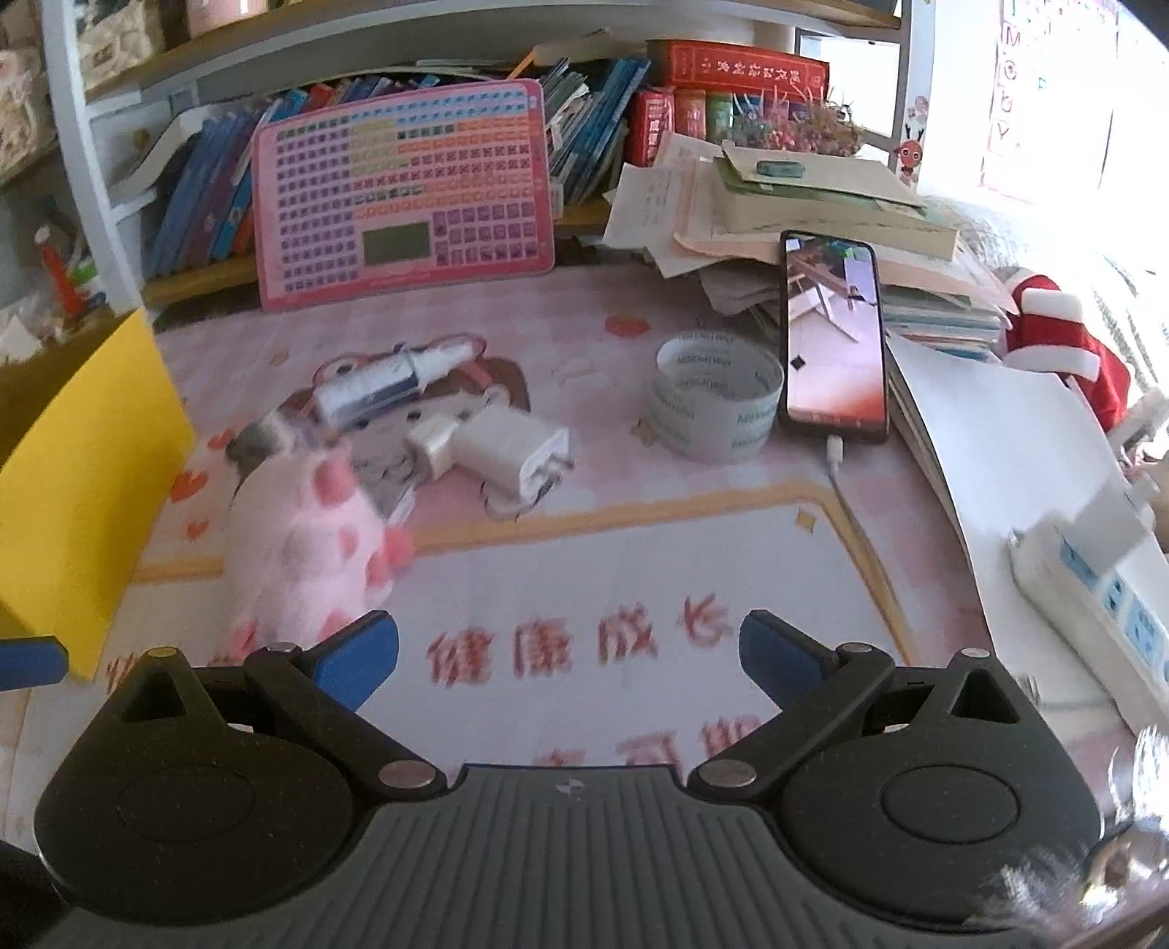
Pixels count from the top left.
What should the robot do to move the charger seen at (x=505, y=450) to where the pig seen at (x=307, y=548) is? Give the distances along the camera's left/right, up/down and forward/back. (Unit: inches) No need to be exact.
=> left by 3 inches, down by 2 inches and back by 4 inches
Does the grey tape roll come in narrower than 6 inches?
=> yes
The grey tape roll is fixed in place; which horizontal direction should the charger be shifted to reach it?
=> right
